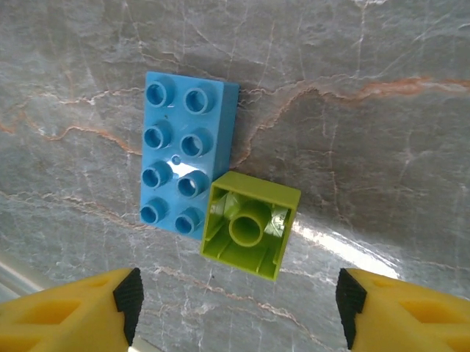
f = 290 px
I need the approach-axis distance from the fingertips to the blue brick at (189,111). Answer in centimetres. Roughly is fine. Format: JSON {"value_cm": 3}
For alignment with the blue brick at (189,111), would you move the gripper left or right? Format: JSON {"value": "left"}
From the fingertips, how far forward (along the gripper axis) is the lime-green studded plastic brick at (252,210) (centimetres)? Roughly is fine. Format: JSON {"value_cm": 2}
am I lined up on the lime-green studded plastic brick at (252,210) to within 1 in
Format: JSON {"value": true}
